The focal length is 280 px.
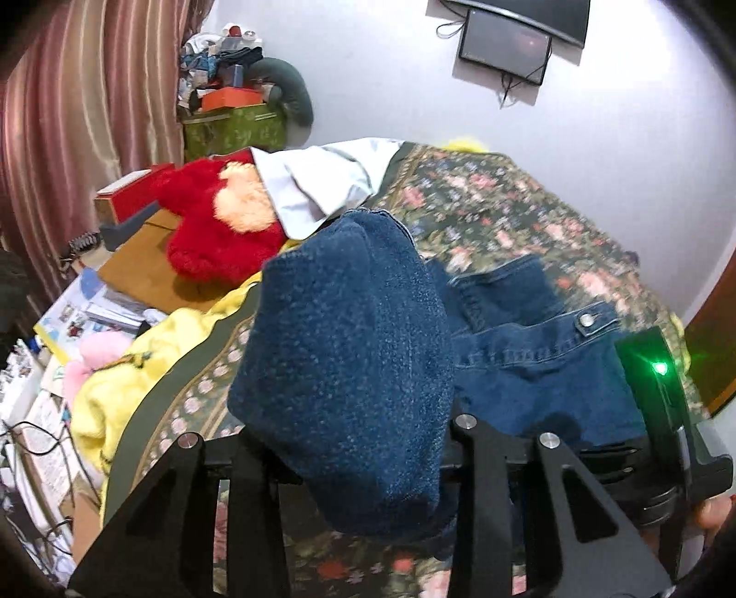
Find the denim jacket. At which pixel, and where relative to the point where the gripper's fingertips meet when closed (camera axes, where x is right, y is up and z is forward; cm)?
(349, 359), offset (-0.4, 2.1, -7.2)

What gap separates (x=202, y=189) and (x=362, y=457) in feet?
1.44

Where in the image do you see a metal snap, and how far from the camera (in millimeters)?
(586, 320), 257 millimeters

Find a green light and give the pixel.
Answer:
(661, 368)

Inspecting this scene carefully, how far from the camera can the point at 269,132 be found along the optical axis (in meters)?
1.24

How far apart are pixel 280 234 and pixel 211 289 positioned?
0.440 ft

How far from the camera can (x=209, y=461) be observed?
60mm

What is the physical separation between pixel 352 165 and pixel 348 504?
0.60 m

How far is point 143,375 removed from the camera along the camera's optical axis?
15.9 centimetres

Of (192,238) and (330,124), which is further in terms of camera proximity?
(330,124)

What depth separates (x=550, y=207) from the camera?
22.61 inches

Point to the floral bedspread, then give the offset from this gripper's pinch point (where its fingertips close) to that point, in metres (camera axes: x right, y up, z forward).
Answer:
[496,207], offset (0.263, 0.216, 0.389)

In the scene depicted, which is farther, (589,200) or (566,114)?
(589,200)

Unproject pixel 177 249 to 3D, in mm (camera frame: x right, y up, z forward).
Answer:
(-250, 61, 306)

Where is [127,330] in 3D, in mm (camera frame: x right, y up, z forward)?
(-418, -59, 355)

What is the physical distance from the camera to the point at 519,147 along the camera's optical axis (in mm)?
1113

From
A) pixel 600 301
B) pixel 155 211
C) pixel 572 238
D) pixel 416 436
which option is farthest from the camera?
pixel 155 211

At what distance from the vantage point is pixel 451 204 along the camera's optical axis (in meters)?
0.50

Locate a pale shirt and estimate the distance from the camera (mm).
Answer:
[317,184], 466 mm

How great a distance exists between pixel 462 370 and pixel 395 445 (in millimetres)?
214

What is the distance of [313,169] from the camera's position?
486mm

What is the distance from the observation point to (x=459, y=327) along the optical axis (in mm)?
292
